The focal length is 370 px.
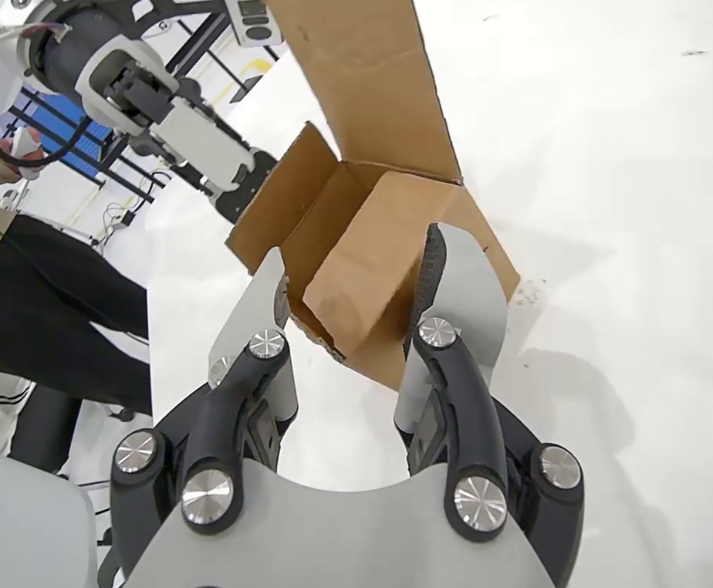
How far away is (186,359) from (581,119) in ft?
1.146

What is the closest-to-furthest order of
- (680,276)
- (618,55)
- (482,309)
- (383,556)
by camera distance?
(383,556)
(482,309)
(680,276)
(618,55)

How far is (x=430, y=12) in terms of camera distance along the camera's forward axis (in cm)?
36.1

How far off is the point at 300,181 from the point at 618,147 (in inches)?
6.74

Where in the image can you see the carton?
(362, 42)

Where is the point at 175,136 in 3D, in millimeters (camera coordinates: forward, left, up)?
(162, 84, 71)

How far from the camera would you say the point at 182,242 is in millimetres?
460

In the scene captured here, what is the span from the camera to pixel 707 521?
121 millimetres

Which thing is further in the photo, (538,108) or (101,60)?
(538,108)

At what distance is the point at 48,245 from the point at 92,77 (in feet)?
2.332

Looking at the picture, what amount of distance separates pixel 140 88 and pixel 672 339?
0.252m

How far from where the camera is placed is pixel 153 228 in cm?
54.3

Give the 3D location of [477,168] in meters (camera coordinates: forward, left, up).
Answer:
(0.239, -0.077, 0.082)

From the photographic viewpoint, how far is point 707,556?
0.118 meters

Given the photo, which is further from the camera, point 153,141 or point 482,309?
point 153,141

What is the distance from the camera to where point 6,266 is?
0.646 meters

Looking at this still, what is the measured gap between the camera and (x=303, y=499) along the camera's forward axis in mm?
63

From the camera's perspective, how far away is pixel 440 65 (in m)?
0.311
